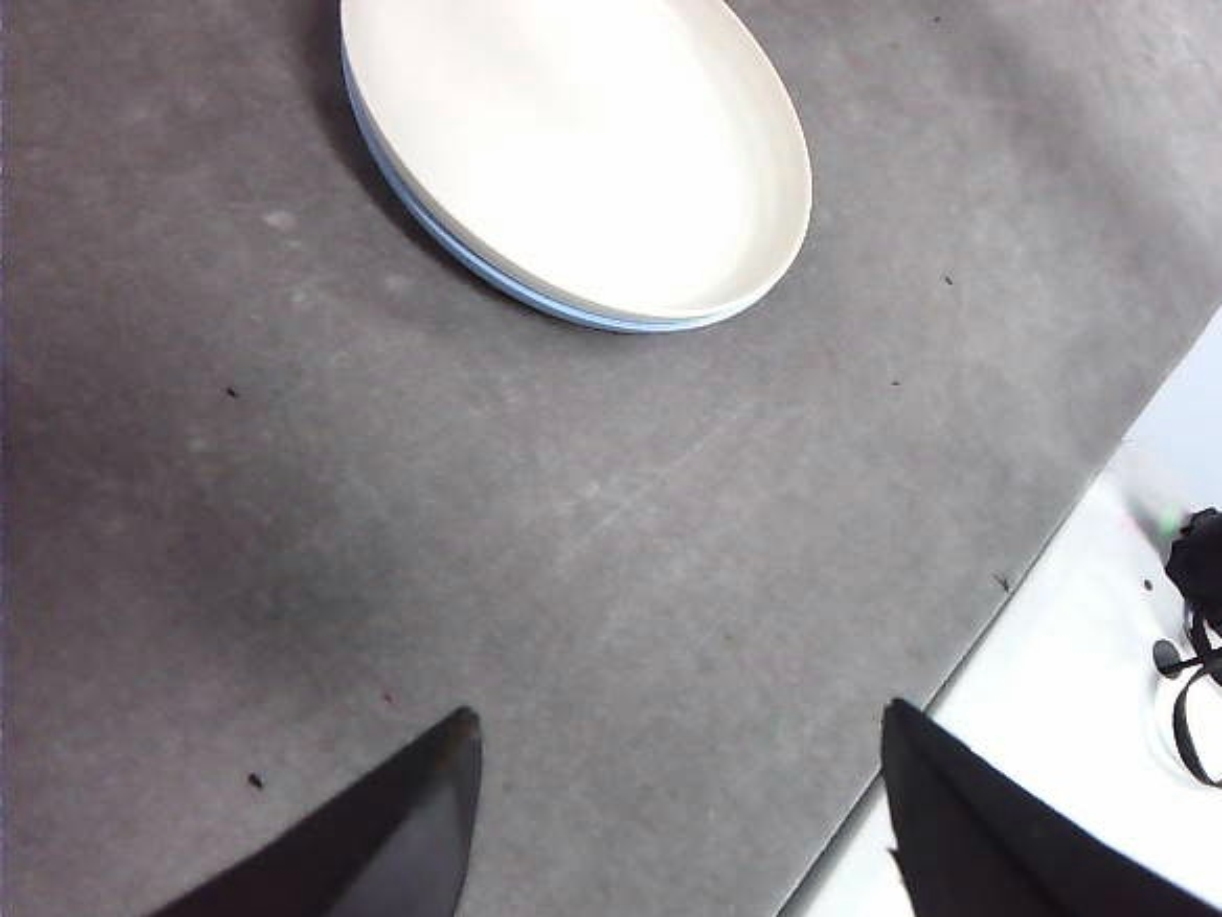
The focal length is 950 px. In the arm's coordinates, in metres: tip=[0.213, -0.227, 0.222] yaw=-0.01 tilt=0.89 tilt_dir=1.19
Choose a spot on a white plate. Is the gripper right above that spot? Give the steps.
White plate: pixel (612, 151)
Going straight down, the gripper lands at: (418, 866)
Error right in the image ≈ 0.045 m
Error up in the image ≈ 0.289 m
Image right, in the arm's axes = (cos(yaw), sin(yaw)) = (cos(-0.01), sin(-0.01)) = (1.000, -0.010)
Image up, in the arm's axes = (-sin(yaw), cos(yaw)) = (0.010, 1.000)
Move = error right × image right + error up × image up = 0.045 × (1.000, -0.010) + 0.289 × (0.010, 1.000) = (0.048, 0.289) m
New position = tip + move = (0.213, -0.227) + (0.048, 0.289) = (0.261, 0.062) m
Distance to move = √(0.048² + 0.289²) = 0.293 m
Lined up (within 0.02 m)? 0.293 ≥ 0.02, so no
